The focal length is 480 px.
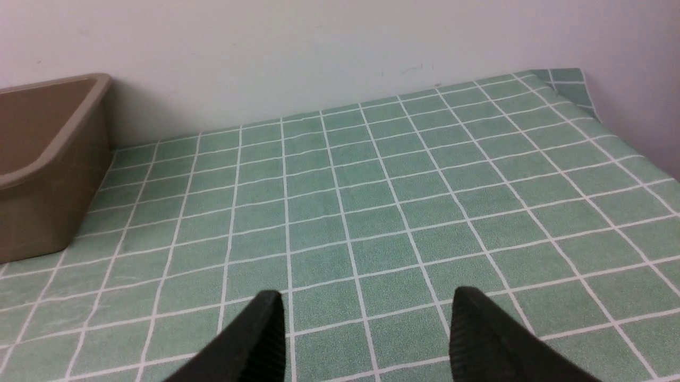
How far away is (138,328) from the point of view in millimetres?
335

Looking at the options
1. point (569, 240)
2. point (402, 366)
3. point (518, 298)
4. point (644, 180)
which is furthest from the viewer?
point (644, 180)

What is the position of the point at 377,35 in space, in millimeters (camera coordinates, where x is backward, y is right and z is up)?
(-556, 31, 189)

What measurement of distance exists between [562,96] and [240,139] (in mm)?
369

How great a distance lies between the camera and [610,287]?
0.313 m

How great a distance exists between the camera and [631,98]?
65.5cm

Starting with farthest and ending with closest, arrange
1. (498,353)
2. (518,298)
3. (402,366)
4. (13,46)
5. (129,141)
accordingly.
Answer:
(129,141) > (13,46) > (518,298) > (402,366) > (498,353)

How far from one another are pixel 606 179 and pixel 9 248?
503mm

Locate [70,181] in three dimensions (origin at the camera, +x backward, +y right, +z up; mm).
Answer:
(-430, -248, 16)

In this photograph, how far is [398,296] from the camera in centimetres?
32.9

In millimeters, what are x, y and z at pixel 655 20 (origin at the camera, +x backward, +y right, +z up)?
(-596, 377, 221)

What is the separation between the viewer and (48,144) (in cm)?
54.5

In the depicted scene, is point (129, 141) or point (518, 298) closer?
point (518, 298)

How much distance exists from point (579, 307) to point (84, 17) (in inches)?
20.83

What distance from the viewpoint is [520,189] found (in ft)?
1.348

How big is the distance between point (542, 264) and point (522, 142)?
174 millimetres

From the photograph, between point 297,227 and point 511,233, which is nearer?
point 511,233

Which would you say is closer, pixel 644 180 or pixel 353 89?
pixel 644 180

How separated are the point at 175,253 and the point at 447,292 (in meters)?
0.223

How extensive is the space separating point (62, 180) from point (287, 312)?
238 millimetres

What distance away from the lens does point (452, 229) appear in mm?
379

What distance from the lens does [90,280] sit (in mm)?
384

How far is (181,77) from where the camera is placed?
0.550 meters
